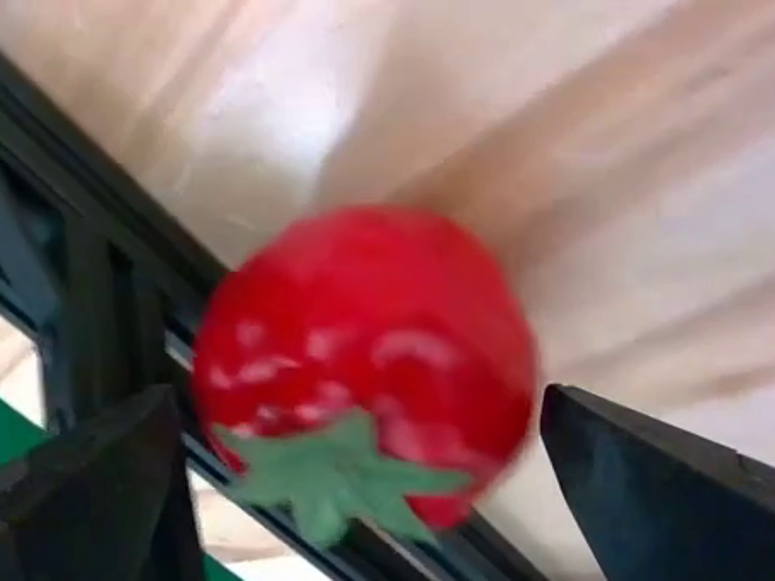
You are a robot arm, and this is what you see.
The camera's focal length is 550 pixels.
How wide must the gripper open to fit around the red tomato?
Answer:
6.5 centimetres
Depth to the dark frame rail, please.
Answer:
13.2 centimetres
